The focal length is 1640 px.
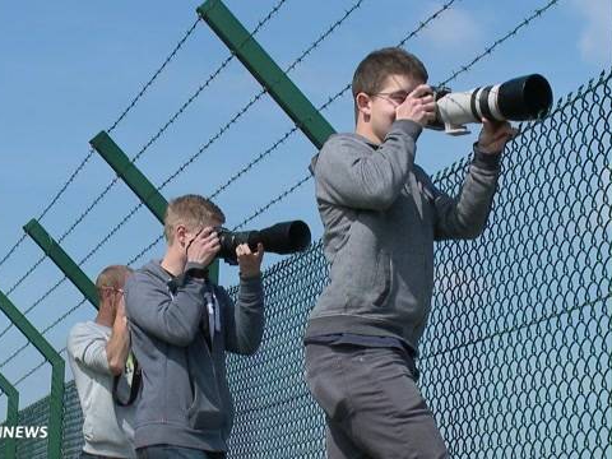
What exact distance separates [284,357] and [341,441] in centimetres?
254

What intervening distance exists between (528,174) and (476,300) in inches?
17.3

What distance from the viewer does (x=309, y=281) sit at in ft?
19.6

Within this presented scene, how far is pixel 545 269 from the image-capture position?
13.8ft

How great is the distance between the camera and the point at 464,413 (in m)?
4.69

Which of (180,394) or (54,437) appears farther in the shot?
(54,437)

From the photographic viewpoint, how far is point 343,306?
11.9ft

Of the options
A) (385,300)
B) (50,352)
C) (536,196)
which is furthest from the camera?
(50,352)

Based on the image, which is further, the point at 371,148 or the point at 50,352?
the point at 50,352

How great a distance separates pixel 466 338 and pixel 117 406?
5.45 ft

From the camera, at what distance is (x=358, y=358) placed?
357 centimetres

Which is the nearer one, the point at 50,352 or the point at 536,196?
the point at 536,196

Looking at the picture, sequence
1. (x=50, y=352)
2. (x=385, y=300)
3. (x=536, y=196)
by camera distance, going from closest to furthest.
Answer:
(x=385, y=300) < (x=536, y=196) < (x=50, y=352)

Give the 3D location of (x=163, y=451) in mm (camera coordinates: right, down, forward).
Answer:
(-408, 639, 4722)

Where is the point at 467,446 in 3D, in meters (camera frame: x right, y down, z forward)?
(0.46, 0.62, 4.65)

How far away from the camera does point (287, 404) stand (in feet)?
20.2

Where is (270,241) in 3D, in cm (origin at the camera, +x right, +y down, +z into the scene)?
(-10, 3, 471)

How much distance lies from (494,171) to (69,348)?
275 cm

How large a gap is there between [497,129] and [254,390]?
10.1 ft

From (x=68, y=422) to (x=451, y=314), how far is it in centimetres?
572

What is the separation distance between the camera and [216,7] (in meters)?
5.69

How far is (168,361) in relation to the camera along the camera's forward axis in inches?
189

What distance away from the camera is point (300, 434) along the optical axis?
595 cm
